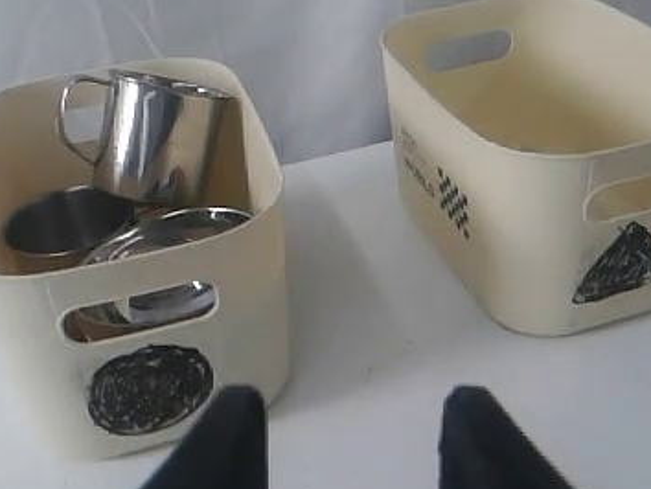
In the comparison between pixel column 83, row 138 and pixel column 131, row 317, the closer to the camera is pixel column 131, row 317.
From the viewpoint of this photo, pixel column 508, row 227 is 53 cm away.
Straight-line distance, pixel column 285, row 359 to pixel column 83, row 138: 23 cm.
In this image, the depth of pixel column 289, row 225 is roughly 72 cm.
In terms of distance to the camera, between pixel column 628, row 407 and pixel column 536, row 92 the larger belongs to pixel column 536, row 92.
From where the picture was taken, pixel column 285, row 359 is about 55 cm away.
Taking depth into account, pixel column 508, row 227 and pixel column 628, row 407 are 12 cm apart.
